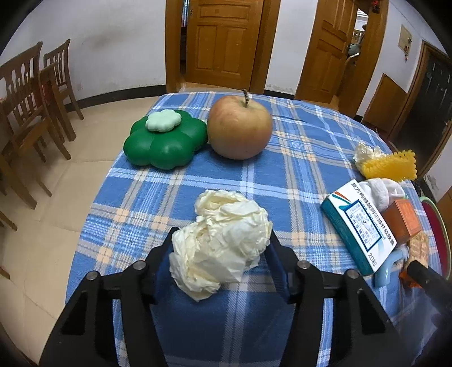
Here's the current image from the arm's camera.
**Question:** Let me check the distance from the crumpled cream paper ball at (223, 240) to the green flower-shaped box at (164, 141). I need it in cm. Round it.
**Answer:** The straight-line distance between the crumpled cream paper ball at (223, 240) and the green flower-shaped box at (164, 141) is 11 cm.

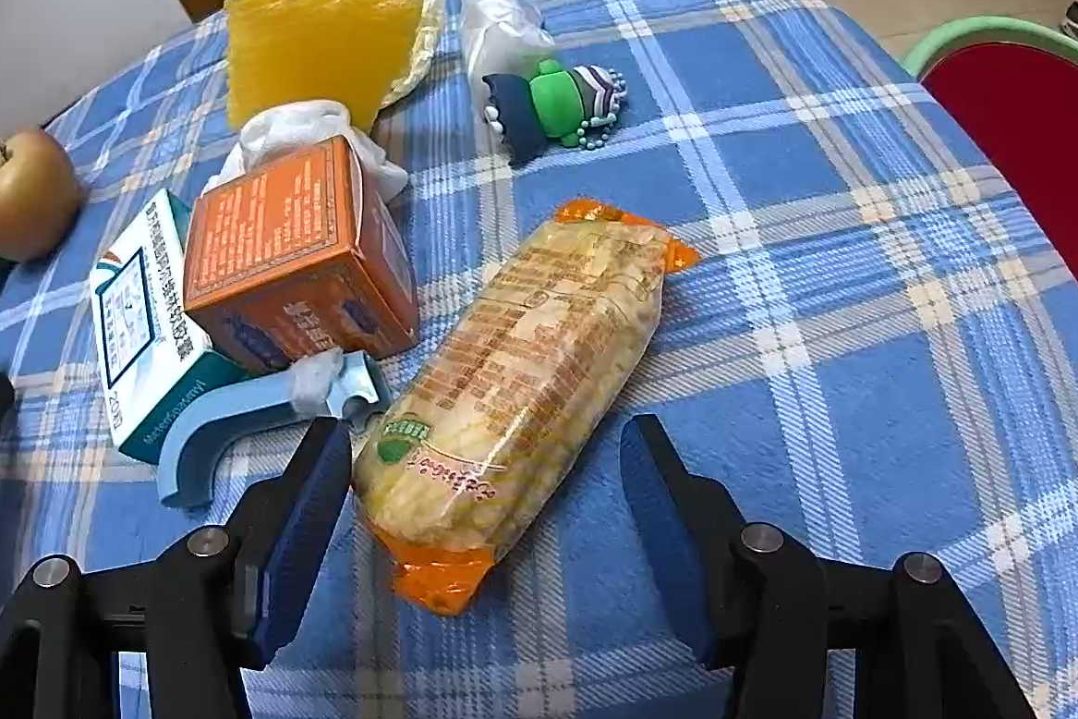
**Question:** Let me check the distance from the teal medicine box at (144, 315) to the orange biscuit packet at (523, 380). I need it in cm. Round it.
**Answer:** The straight-line distance between the teal medicine box at (144, 315) and the orange biscuit packet at (523, 380) is 12 cm.

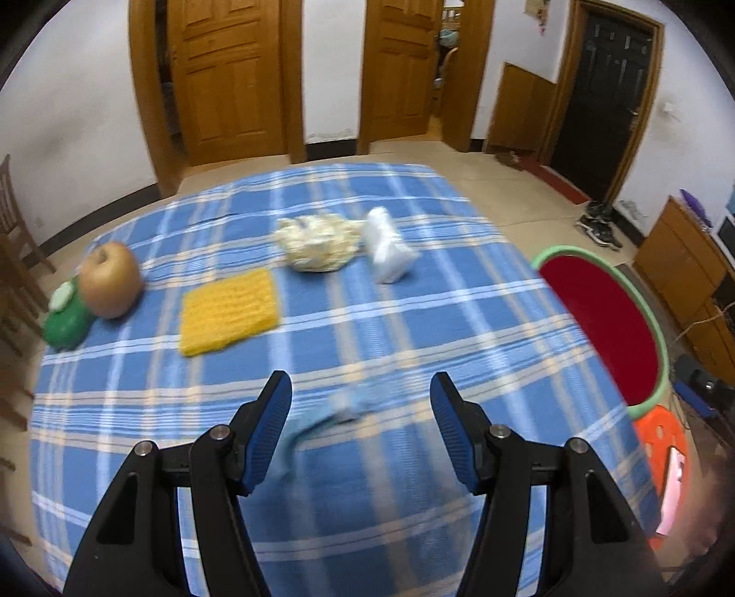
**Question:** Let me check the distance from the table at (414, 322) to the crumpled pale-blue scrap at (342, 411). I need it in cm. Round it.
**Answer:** The straight-line distance between the table at (414, 322) and the crumpled pale-blue scrap at (342, 411) is 9 cm.

